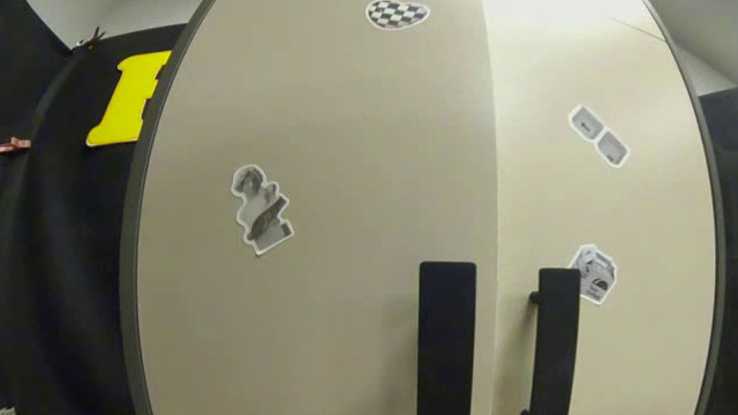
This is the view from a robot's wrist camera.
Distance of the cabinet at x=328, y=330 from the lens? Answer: The camera is separated from the cabinet at x=328, y=330 by 0.208 meters.
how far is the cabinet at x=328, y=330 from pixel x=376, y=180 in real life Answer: The real-world distance between pixel x=376, y=180 and the cabinet at x=328, y=330 is approximately 0.108 meters.
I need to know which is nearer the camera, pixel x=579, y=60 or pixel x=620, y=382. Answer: Out of pixel x=579, y=60 and pixel x=620, y=382, closest to the camera is pixel x=620, y=382.
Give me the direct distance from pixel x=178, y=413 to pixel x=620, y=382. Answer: Pixel x=620, y=382 lies at a distance from pixel x=178, y=413 of about 0.347 meters.
